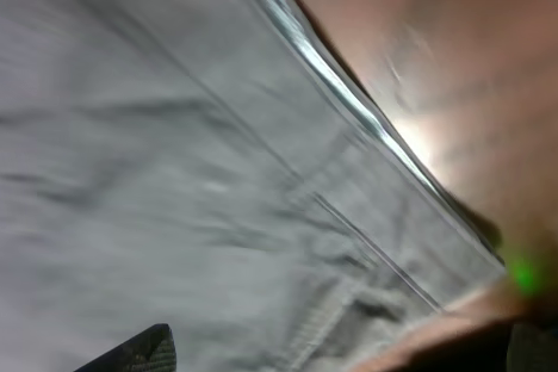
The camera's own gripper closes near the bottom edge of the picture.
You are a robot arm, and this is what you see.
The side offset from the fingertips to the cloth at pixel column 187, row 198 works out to 6.8 cm to the left.
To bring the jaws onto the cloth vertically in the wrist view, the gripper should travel 0.5 cm up.
